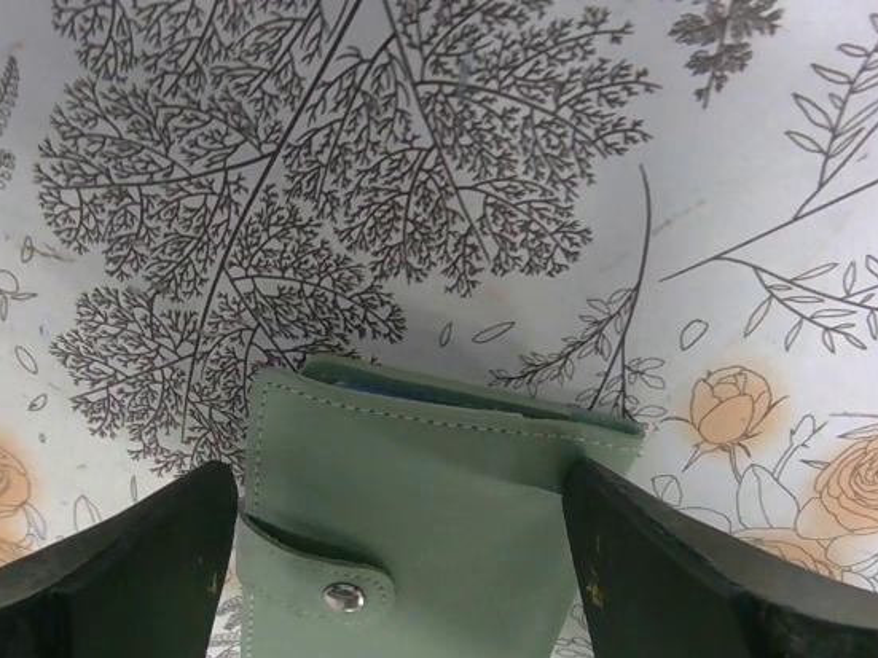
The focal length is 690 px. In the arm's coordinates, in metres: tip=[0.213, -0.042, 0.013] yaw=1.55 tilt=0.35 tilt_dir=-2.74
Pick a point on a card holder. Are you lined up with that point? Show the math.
Card holder: at (407, 569)
Going straight down, the gripper lands at: (398, 474)
Gap right in the image ≈ 0.003 m
Gap up in the image ≈ -0.025 m
Image right, in the arm's axes = (cos(yaw), sin(yaw)) = (cos(1.55), sin(1.55)) = (0.021, 1.000)
Image up, in the arm's axes = (-sin(yaw), cos(yaw)) = (-1.000, 0.021)
Move = gap right × image right + gap up × image up = 0.003 × (0.021, 1.000) + (-0.025) × (-1.000, 0.021) = (0.025, 0.002) m
New position = tip + move = (0.213, -0.042) + (0.025, 0.002) = (0.238, -0.040) m
Distance to move = √(0.025² + 0.002²) = 0.025 m
Lined up (within 0.02 m)? 0.025 ≥ 0.02, so no
